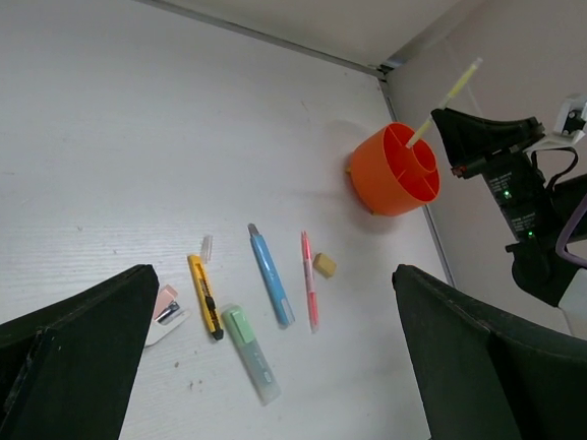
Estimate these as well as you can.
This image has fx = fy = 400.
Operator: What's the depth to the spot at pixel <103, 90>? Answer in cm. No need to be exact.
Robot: 47
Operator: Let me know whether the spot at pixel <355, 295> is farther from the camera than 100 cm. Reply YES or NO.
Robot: NO
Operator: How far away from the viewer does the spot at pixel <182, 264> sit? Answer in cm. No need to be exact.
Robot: 46
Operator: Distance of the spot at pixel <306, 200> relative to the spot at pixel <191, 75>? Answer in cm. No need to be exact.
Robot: 25
